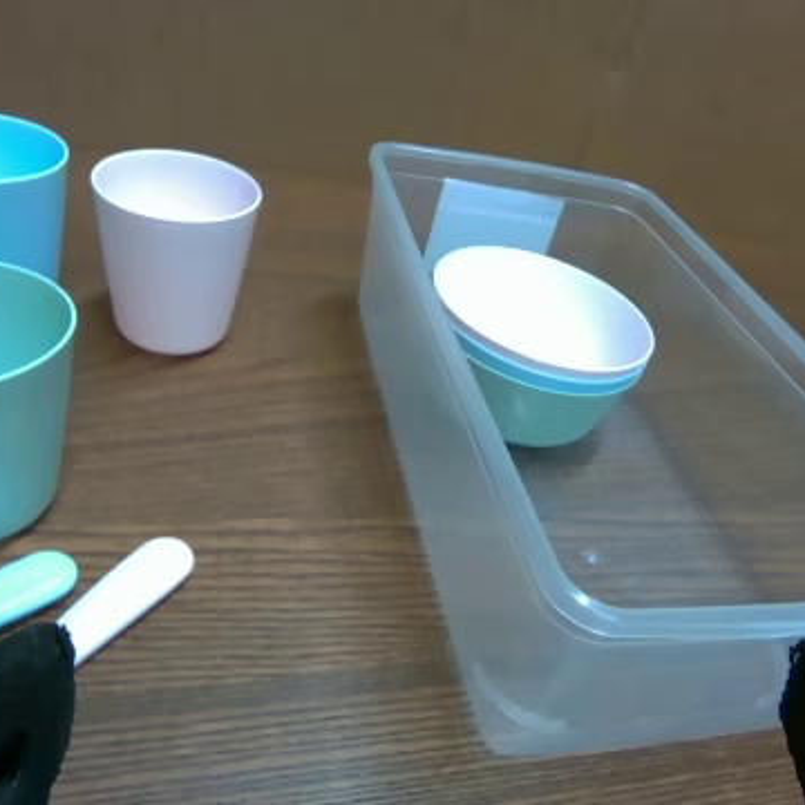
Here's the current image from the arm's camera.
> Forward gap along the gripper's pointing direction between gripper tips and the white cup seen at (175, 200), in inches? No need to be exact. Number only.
12
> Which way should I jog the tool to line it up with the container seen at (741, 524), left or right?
right
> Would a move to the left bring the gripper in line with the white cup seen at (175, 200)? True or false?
True
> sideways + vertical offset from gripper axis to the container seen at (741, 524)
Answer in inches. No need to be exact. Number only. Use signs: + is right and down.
(6, 6)
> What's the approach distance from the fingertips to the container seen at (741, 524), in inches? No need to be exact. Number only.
9
